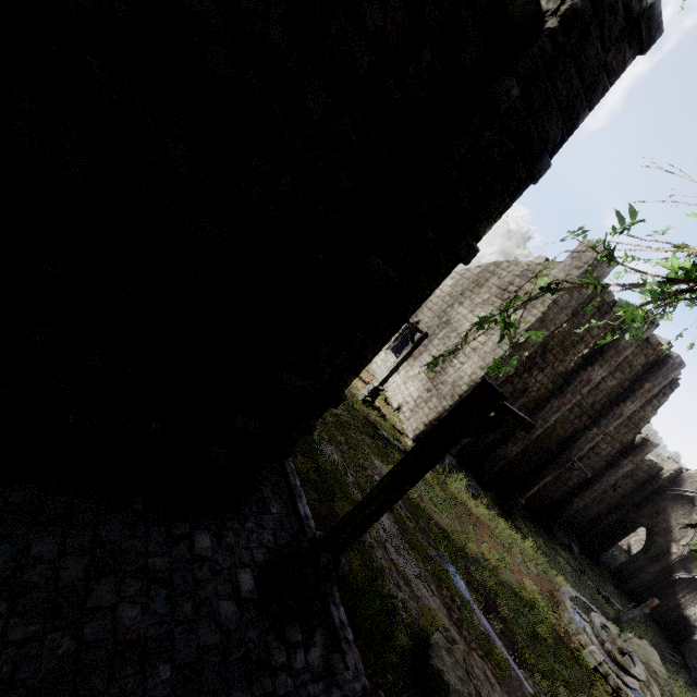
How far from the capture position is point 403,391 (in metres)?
20.9

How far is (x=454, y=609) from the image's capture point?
9.41 m

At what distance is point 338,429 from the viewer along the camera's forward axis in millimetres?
13344

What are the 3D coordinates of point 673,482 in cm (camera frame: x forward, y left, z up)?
(2462, -2297, -950)

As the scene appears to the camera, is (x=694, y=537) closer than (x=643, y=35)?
No

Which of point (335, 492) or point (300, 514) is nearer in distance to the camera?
point (300, 514)

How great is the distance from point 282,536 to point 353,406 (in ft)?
32.5

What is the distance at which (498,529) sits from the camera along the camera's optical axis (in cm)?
1528

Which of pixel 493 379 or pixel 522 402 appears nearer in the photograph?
pixel 493 379

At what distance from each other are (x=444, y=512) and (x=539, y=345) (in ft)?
30.4

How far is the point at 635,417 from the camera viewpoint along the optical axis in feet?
69.9

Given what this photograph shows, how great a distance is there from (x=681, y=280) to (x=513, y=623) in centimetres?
1302

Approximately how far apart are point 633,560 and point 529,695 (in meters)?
24.3

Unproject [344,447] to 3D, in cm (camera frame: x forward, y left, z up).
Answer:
(1270, 14, -359)

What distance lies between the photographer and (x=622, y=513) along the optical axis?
25.7m

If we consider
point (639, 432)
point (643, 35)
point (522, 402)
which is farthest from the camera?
point (639, 432)

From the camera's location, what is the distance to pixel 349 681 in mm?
5277

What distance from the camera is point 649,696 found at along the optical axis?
12.1m

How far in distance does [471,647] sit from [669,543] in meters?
26.0

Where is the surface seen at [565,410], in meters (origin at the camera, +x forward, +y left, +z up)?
(19.02, -11.86, -3.36)

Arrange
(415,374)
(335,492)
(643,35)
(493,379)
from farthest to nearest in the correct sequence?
(415,374) > (493,379) > (335,492) > (643,35)

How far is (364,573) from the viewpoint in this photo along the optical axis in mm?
8414

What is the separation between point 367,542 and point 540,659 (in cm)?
651
